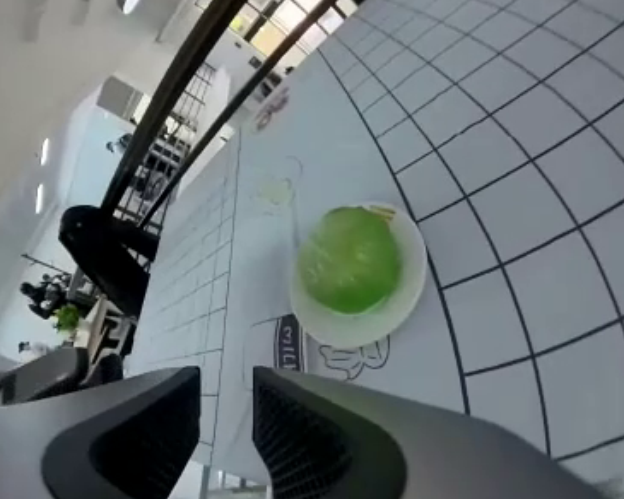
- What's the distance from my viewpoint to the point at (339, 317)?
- 0.273 m
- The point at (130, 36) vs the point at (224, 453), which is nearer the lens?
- the point at (224, 453)
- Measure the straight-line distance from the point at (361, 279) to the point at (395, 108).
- 0.242 m
